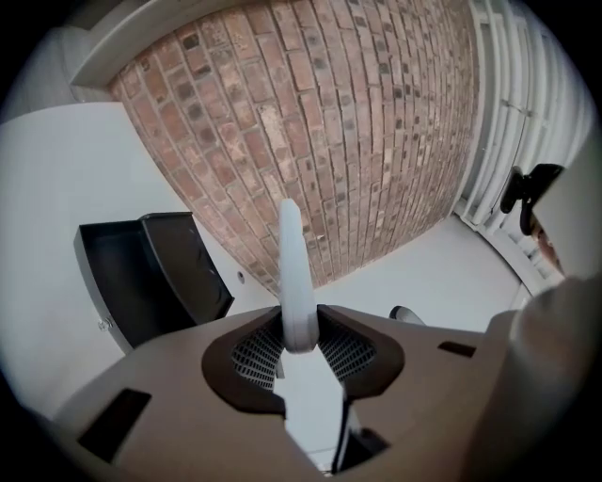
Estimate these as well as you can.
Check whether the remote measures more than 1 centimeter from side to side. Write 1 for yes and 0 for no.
1
